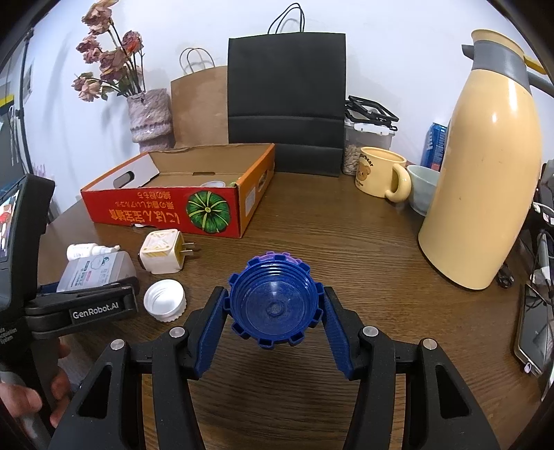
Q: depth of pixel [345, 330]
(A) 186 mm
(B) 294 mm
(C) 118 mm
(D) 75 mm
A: D
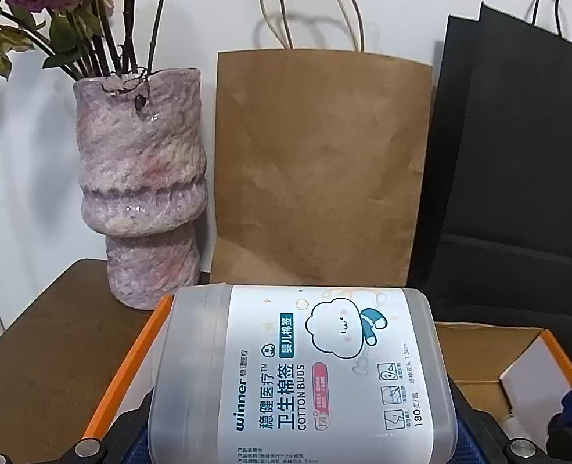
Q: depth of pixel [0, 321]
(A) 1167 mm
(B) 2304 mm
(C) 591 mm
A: C
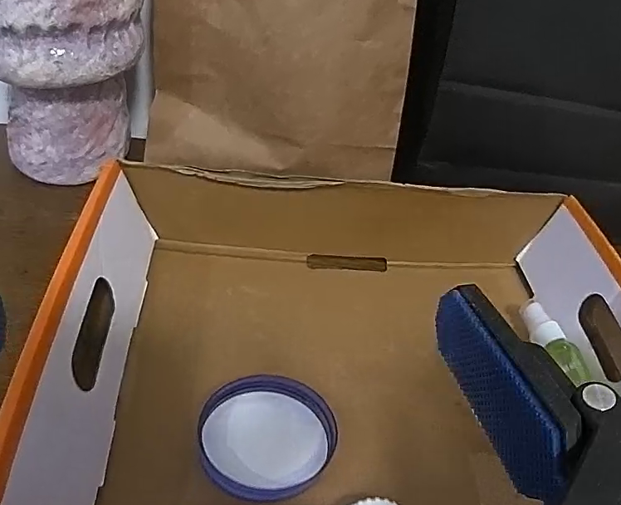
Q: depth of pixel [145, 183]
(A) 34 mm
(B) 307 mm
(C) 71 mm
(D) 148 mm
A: B
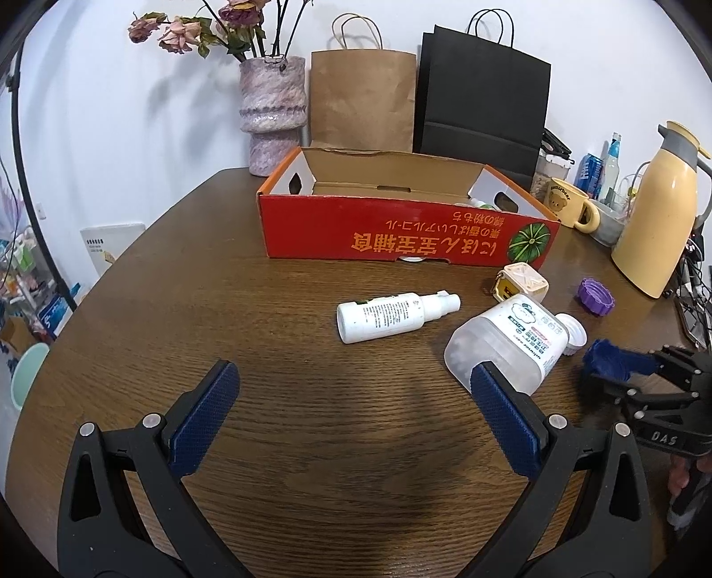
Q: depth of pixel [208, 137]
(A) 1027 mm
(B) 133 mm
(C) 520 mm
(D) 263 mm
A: C
